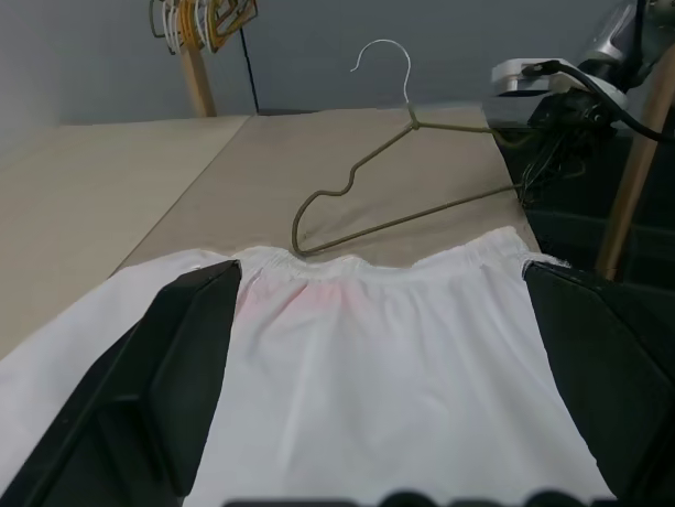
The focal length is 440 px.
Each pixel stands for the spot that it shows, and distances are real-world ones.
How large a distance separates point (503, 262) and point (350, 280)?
10.6 cm

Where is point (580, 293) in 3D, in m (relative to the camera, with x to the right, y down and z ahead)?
(0.047, 0.008, 0.082)

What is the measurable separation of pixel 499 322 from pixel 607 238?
0.691 metres

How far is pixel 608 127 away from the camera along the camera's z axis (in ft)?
1.144

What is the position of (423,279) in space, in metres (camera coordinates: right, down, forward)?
(0.060, 0.018, 0.308)

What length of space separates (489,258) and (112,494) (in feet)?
0.917

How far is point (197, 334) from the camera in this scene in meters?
0.075

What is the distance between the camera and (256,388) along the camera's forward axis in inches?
9.63

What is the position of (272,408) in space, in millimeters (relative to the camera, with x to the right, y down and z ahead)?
(-36, 84, 234)

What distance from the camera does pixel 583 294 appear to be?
0.081 m

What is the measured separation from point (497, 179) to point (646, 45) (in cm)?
17.1

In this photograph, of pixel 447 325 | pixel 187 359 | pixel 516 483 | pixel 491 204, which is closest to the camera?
pixel 187 359

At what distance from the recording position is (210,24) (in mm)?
593

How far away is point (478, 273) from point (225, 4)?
25.62 inches

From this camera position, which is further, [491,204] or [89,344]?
[491,204]

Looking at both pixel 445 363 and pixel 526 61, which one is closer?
pixel 445 363

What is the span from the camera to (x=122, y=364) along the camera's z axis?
0.064 m

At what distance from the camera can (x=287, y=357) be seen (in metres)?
0.259

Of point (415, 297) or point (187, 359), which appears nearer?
point (187, 359)

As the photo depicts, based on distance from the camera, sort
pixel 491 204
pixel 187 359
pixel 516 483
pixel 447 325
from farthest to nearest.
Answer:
pixel 491 204
pixel 447 325
pixel 516 483
pixel 187 359

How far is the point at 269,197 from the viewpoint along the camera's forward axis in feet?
1.600

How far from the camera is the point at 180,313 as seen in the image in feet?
0.239

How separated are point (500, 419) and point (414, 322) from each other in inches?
3.06
